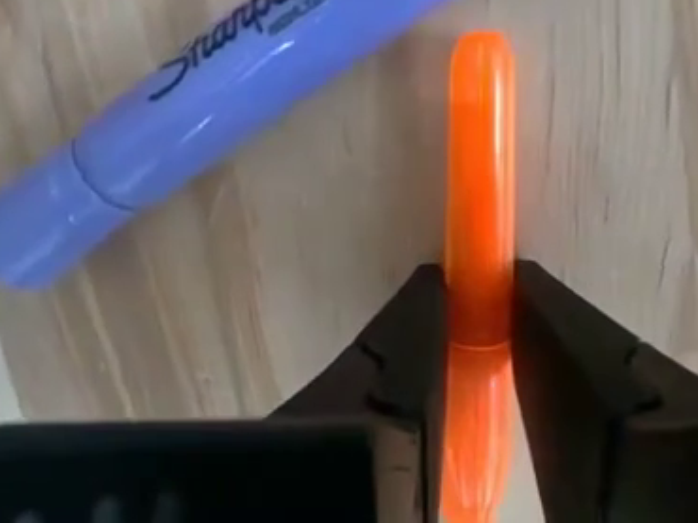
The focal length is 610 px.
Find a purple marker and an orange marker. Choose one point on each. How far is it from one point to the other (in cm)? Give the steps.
Purple marker: at (289, 33), depth: about 8.9 cm
Orange marker: at (481, 184), depth: about 9.8 cm
Gap in the image plane: about 3.6 cm
Depth gap = 9.8 - 8.9 = 0.9 cm
Straight-line distance = sqrt(gap in the image plane^2 + depth gap^2) = sqrt(3.6^2 + 0.9^2) = 3.7 cm
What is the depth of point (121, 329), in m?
0.116
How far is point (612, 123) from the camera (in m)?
0.104
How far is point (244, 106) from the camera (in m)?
0.093
